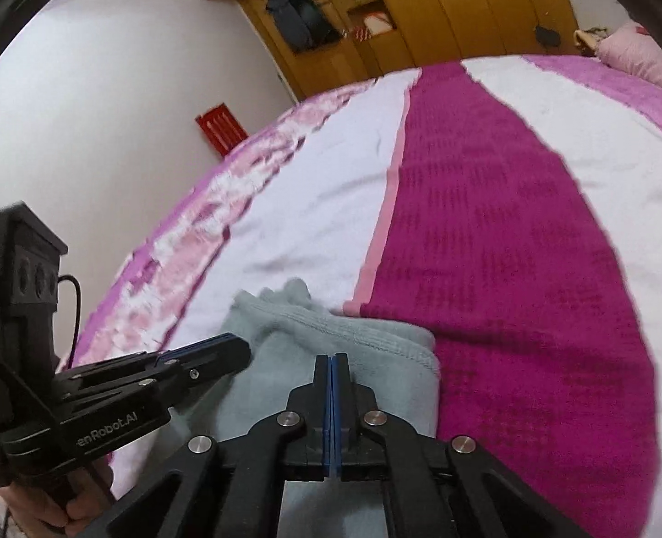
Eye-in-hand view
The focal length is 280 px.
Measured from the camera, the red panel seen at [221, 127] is 1.9 metres away.
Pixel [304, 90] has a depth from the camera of 2.8 metres.
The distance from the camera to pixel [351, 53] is 2.3 metres.
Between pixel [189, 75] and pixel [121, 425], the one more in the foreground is pixel [121, 425].
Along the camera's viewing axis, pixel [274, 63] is 2.6 metres out.
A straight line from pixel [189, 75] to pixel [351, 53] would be 1.6 metres long.
